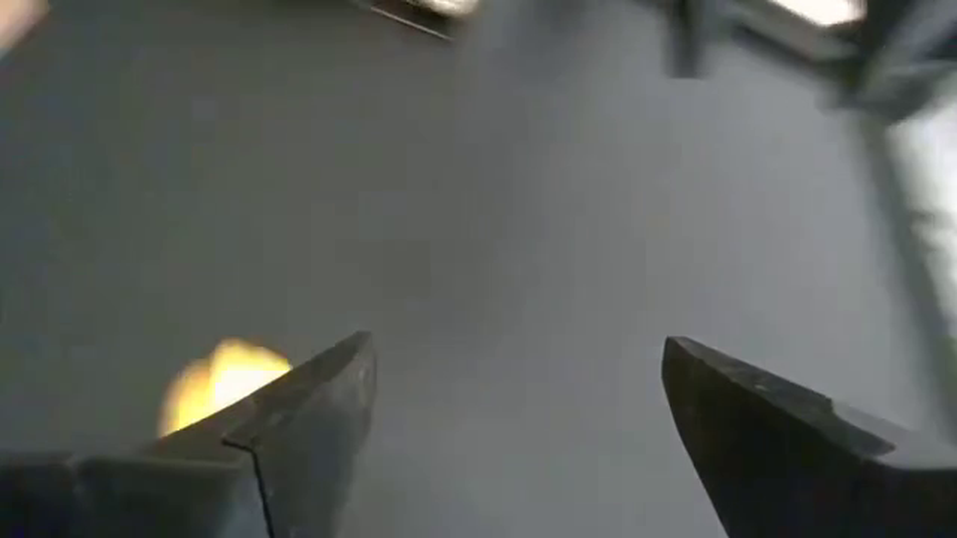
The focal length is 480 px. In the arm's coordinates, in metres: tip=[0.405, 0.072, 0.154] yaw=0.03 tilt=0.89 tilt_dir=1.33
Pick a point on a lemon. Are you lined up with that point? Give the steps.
Lemon: pixel (225, 384)
Going straight down, the gripper lands at: (402, 448)
Offset right in the picture ≈ -0.086 m
Offset up in the picture ≈ 0.024 m
Picture right, in the arm's axes = (cos(yaw), sin(yaw)) = (cos(0.03), sin(0.03)) = (1.000, 0.030)
Picture up, in the arm's axes = (-sin(yaw), cos(yaw)) = (-0.030, 1.000)
Move = offset right × picture right + offset up × picture up = -0.086 × (1.000, 0.030) + 0.024 × (-0.030, 1.000) = (-0.087, 0.021) m
New position = tip + move = (0.405, 0.072) + (-0.087, 0.021) = (0.318, 0.093) m
Distance to move = √((-0.087)² + 0.021²) = 0.089 m
Lined up (within 0.02 m)? 0.089 ≥ 0.02, so no
